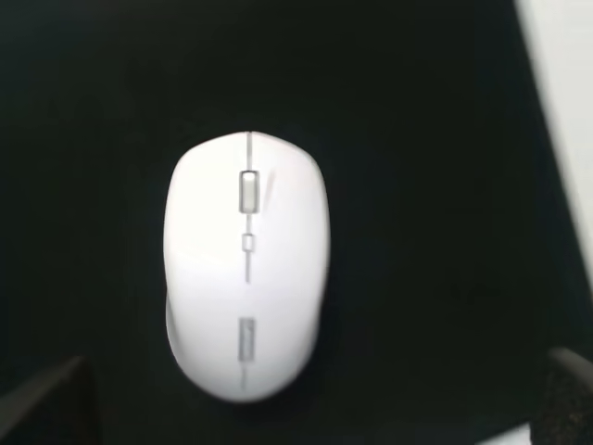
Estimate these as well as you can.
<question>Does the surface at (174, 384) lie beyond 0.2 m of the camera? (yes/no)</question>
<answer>yes</answer>
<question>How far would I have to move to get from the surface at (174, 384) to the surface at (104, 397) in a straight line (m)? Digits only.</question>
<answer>0.03</answer>
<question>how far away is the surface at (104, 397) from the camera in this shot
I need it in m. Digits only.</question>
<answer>0.24</answer>
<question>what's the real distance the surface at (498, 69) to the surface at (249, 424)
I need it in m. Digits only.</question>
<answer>0.19</answer>
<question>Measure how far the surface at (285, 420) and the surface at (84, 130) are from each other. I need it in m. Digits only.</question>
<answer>0.15</answer>
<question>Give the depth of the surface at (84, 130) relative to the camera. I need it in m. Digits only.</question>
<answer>0.22</answer>
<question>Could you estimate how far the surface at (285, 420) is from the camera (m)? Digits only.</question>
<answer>0.25</answer>
